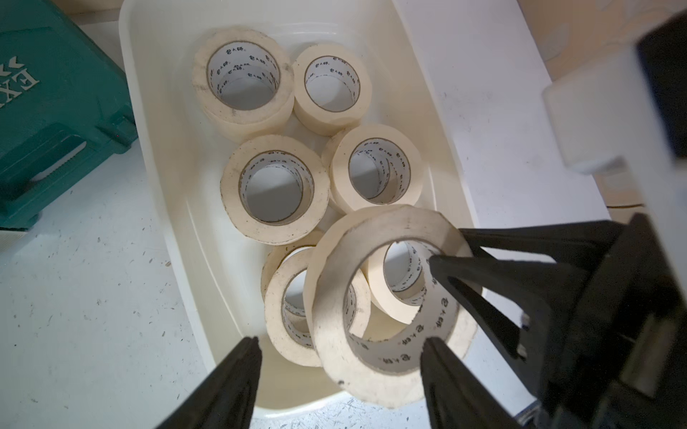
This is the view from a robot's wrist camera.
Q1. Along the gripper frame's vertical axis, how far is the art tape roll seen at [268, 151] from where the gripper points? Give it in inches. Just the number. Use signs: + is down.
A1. -1.0

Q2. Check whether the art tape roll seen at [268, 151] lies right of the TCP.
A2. no

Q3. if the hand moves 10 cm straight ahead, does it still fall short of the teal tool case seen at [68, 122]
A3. yes

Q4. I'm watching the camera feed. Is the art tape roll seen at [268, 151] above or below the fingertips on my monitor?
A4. above

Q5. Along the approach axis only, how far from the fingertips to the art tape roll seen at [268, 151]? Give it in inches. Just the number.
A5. 8.1

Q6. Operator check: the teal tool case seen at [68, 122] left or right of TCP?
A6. left

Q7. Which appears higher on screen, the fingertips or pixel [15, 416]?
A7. the fingertips

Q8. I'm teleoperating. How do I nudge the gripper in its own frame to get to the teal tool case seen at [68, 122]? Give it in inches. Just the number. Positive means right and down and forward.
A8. (-11.3, -2.2, 8.0)

